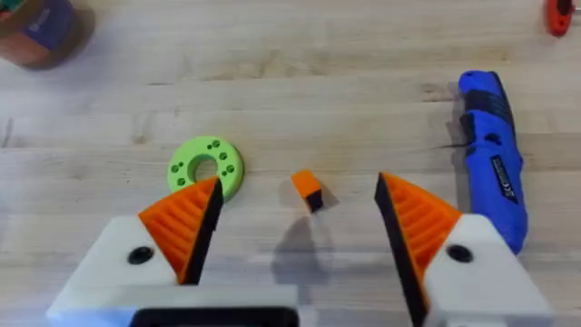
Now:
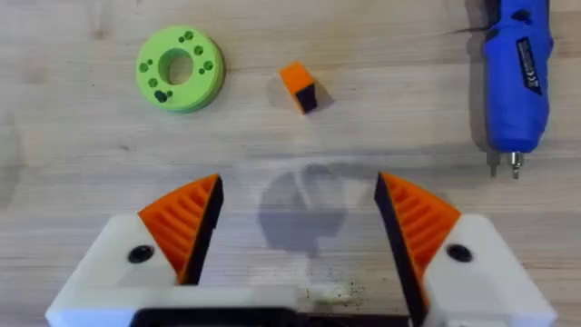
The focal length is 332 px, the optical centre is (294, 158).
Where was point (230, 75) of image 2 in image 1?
[248, 177]
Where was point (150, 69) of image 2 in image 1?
[180, 170]
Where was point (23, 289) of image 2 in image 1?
out of view
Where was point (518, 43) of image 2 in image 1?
[492, 159]
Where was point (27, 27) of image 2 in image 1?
[80, 132]
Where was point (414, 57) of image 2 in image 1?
[407, 167]
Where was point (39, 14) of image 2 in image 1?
[92, 122]
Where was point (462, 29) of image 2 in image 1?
[446, 145]
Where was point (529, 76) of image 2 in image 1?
[505, 187]
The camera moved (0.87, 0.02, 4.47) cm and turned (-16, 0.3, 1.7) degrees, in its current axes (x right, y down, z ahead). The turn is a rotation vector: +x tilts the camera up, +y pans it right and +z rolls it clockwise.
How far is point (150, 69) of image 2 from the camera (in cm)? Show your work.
In image 1: (180, 170)
Lens distortion: small
Corrected for the turn = (180, 170) rotated by (16, -0.3, -1.7) degrees = (174, 79)
Disparity in x = 174 − 150 = 24 px
Pixels from centre = 174 − 294 = -120 px
Depth = (focal length × move right − pixels from centre × move ahead) ÷ disparity = (332 × 0.87 − (-120) × 4.47) ÷ 24 = (288.84 − (-536.4)) ÷ 24 = 825.24 ÷ 24 = 34.4 cm
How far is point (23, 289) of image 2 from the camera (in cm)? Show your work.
In image 1: out of view, so can't triangulate
Depth ≈ 36.9 cm
